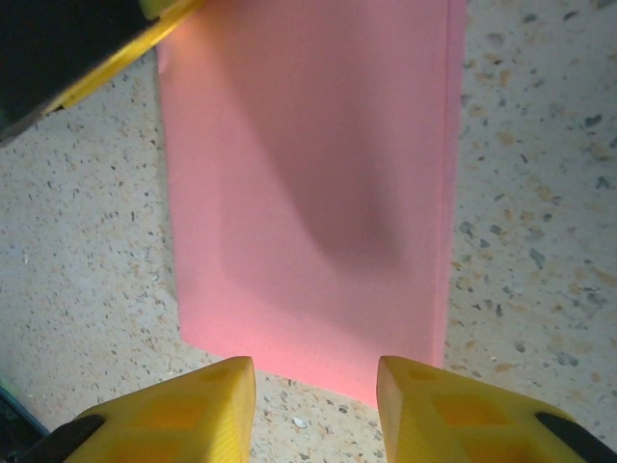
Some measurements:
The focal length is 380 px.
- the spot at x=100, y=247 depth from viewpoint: 18 centimeters
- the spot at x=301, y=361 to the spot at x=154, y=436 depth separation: 6 centimeters
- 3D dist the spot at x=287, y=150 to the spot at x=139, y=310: 11 centimeters
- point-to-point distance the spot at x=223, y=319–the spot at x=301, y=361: 4 centimeters
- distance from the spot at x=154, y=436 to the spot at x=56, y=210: 18 centimeters
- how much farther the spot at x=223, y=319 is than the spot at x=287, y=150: 3 centimeters
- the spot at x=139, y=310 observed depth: 17 centimeters
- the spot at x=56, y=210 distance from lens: 20 centimeters
